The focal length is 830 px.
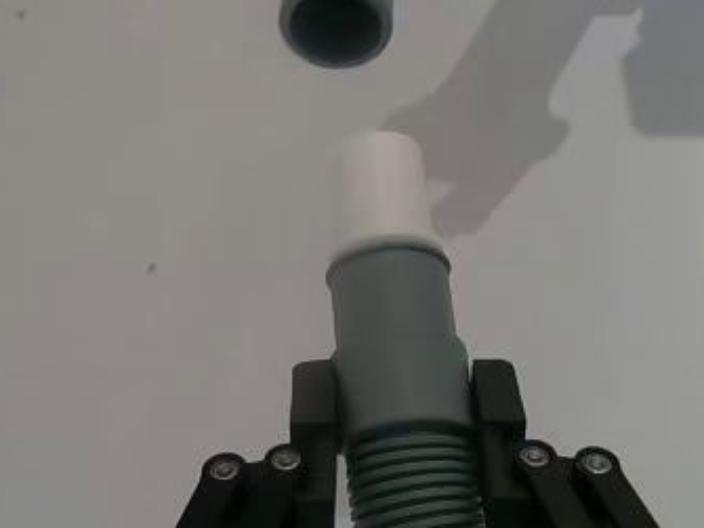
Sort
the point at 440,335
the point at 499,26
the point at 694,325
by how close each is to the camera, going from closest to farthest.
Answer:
the point at 440,335, the point at 694,325, the point at 499,26

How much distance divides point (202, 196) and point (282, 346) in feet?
0.299

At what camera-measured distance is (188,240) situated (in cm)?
38.5

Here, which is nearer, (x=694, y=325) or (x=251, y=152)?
(x=694, y=325)

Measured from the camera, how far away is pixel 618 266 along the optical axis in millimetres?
305

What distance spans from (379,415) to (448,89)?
0.780ft

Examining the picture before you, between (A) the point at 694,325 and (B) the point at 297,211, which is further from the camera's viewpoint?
(B) the point at 297,211

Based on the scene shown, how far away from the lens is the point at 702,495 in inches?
10.32

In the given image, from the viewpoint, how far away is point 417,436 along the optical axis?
0.154m

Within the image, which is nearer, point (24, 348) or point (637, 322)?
point (637, 322)

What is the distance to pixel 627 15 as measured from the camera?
0.346 metres

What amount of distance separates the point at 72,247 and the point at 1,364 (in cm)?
6.5

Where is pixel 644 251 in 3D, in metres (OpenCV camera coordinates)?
(0.108, -0.005, 0.304)

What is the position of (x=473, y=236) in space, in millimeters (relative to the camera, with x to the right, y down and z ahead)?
(49, -11, 334)

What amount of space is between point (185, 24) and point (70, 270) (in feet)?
0.474

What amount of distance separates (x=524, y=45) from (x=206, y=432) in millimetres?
213

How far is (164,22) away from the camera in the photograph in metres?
0.452

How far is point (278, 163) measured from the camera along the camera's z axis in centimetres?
38.5

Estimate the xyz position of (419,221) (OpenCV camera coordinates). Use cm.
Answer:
(1.4, -0.9, 17.3)

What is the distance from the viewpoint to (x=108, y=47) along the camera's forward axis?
1.510 feet

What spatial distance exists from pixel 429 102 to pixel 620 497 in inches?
9.90

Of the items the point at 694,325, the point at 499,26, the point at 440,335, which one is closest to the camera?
the point at 440,335

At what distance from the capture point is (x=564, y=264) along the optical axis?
314 millimetres
